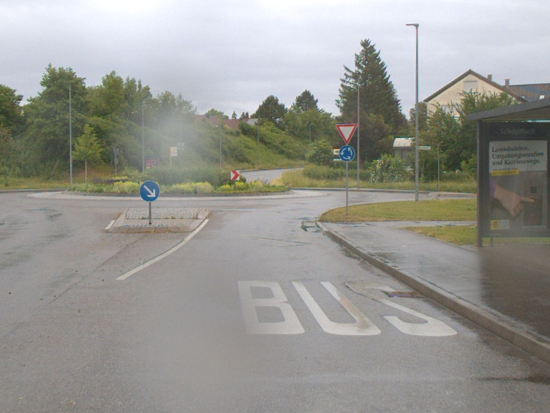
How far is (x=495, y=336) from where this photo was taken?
26.8 feet

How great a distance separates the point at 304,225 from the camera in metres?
27.0

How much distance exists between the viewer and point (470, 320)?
889 centimetres

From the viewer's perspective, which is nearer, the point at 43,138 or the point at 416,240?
the point at 416,240

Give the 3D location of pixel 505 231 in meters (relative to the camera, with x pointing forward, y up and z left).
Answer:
(15.69, -0.47, -4.54)

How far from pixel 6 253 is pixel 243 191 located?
89.0 ft

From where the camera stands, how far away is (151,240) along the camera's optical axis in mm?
19690

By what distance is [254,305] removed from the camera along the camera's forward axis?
966cm

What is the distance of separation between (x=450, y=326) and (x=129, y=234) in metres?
14.7

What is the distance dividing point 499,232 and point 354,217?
43.4 ft

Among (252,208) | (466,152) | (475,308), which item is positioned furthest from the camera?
(466,152)

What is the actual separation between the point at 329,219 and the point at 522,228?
12951 millimetres

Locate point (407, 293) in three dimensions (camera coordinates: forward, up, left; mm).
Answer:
(11019, -1151, -1832)

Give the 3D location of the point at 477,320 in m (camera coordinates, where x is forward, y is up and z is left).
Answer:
(8.73, -1.19, -2.22)

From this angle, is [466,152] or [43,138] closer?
[466,152]

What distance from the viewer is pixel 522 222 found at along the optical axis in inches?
618

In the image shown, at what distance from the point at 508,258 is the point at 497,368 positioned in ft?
23.4

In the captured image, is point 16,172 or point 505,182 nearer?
point 505,182

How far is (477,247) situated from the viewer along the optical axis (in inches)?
618

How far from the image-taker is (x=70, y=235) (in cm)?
2198

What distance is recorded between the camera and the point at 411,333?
8210mm

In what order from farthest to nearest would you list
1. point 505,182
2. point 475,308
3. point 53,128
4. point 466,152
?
1. point 53,128
2. point 466,152
3. point 505,182
4. point 475,308

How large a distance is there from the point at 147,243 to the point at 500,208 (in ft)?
27.3
